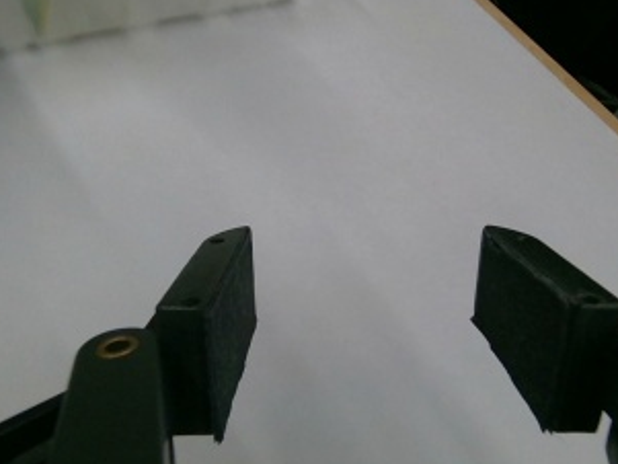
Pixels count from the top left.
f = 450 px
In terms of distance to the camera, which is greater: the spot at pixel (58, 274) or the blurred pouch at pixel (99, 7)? The blurred pouch at pixel (99, 7)
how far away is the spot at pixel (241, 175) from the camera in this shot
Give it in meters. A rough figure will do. Around 0.22 m
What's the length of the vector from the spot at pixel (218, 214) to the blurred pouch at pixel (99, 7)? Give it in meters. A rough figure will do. Around 0.12 m
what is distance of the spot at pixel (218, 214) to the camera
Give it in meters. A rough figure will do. Around 0.21 m
